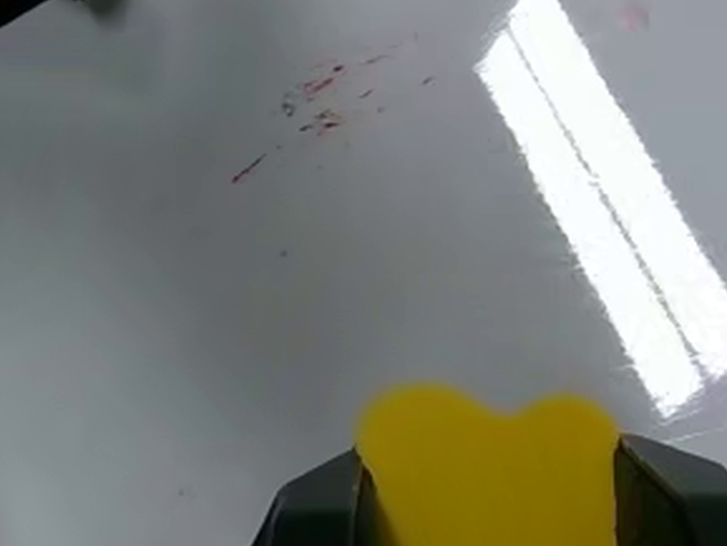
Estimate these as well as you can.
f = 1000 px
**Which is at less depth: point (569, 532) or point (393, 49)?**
point (569, 532)

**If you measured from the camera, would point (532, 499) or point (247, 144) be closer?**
point (532, 499)

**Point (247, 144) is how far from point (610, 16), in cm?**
5.5 centimetres

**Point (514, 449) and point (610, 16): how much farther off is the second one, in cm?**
4.3 centimetres

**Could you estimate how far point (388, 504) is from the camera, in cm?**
9.5 centimetres

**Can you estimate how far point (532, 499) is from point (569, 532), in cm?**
0.5 centimetres

